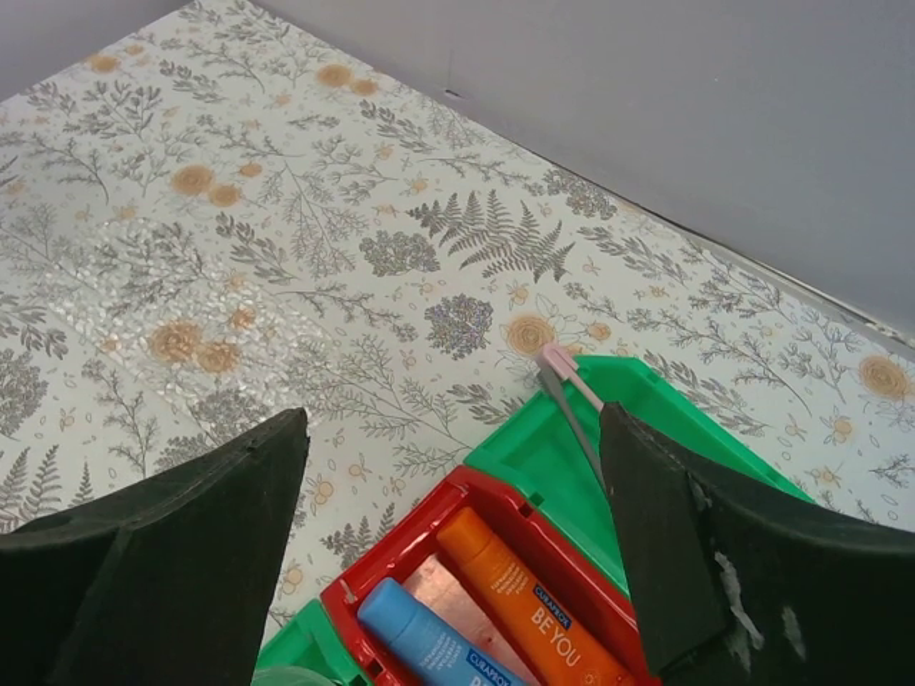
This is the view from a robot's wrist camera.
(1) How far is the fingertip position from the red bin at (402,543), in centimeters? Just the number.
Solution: 22
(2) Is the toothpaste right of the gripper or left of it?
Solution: left
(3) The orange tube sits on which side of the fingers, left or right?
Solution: right
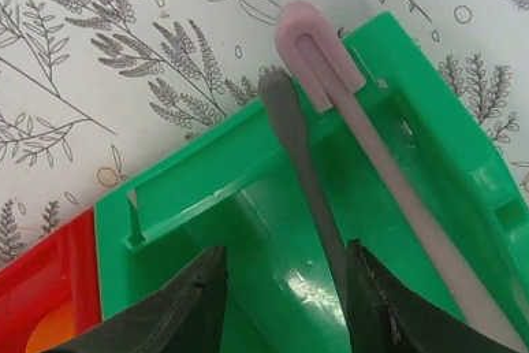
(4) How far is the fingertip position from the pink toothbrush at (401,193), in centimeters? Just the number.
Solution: 4
